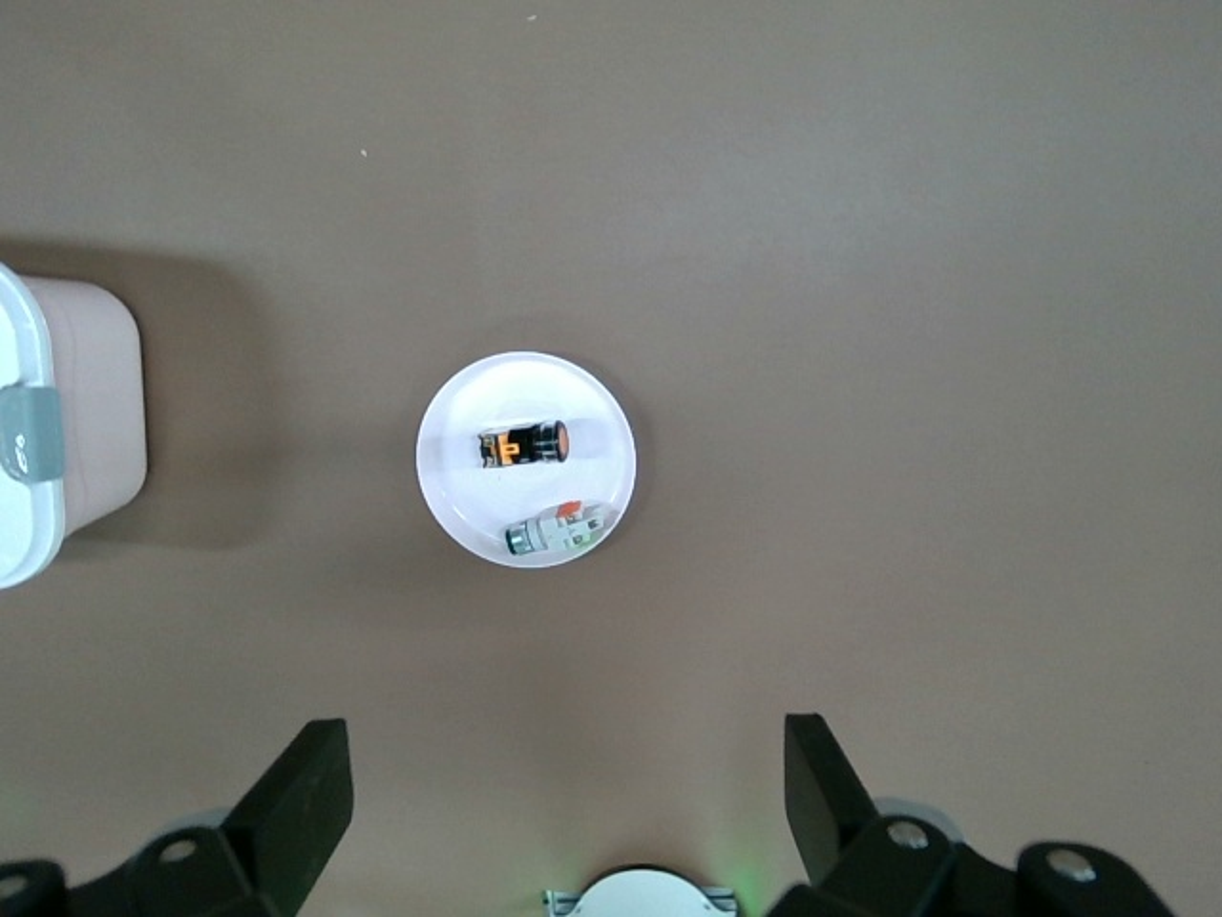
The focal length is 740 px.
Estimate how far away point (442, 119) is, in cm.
58.0
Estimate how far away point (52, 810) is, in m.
0.738
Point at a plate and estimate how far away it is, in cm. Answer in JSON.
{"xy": [506, 390], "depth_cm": 61.6}
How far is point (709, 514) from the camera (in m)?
0.637
